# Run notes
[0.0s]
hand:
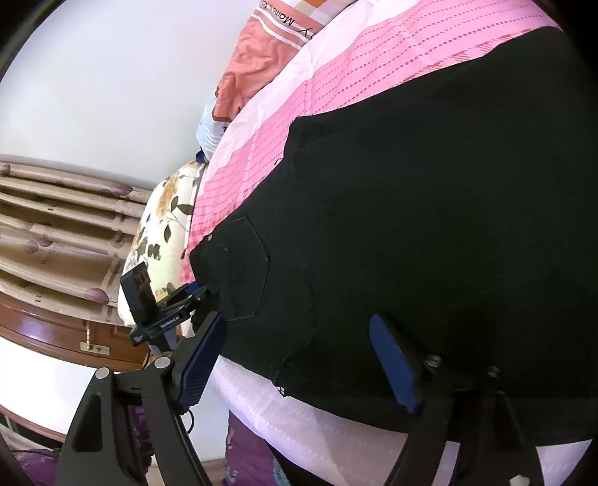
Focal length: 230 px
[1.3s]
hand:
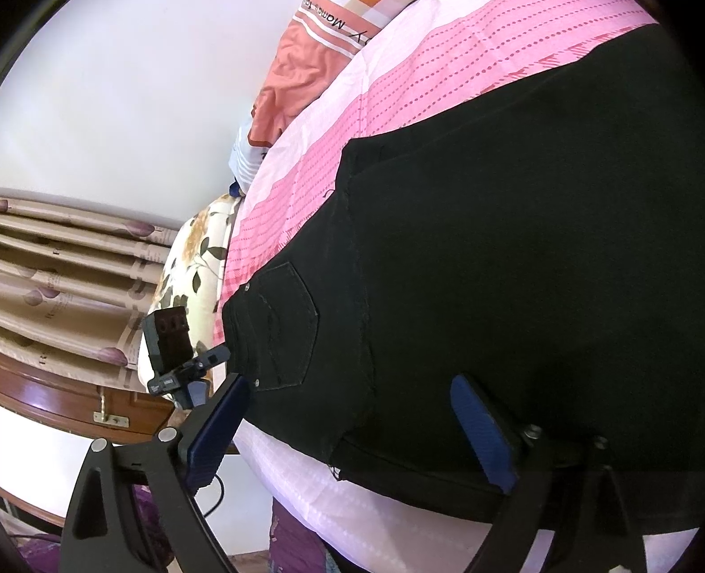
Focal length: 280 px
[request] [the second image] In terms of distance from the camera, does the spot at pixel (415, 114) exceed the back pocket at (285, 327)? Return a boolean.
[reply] false
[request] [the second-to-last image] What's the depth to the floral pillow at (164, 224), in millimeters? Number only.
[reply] 635
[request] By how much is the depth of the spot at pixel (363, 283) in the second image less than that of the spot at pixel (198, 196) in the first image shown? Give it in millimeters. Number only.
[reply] 474
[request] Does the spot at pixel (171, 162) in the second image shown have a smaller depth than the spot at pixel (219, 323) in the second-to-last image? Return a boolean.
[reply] false
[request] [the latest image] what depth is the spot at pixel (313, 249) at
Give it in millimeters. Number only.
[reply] 208
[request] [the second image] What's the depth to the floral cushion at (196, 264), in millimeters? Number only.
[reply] 632
